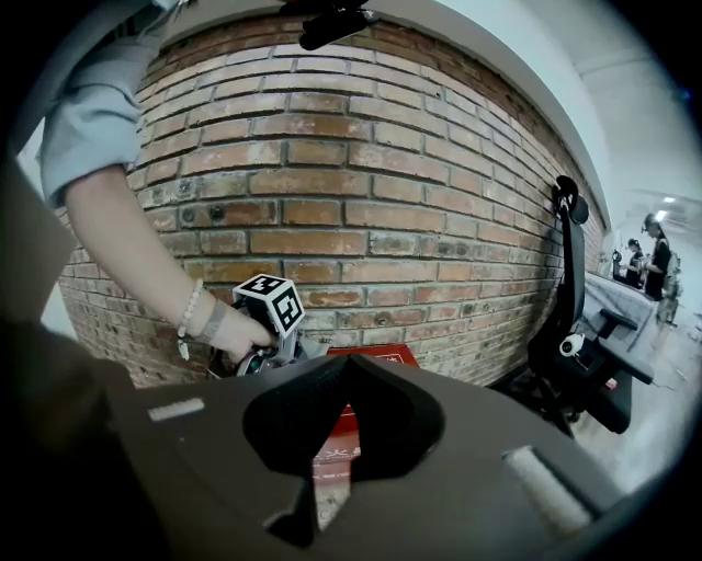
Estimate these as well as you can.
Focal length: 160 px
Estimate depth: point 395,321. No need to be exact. Looks like 16 inches.
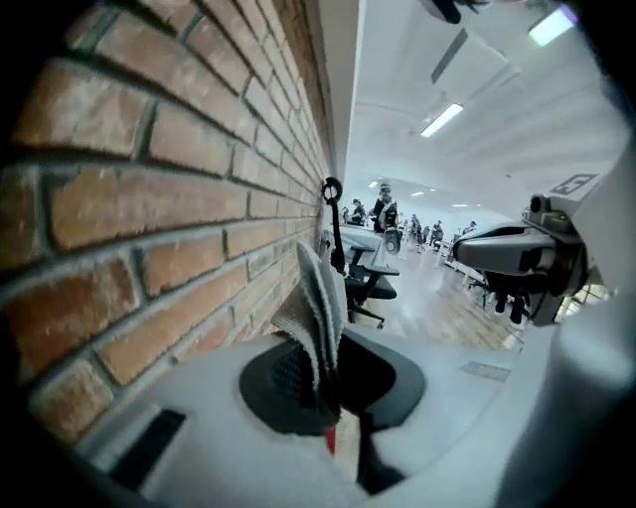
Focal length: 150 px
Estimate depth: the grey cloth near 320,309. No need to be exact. Looks like 3 inches.
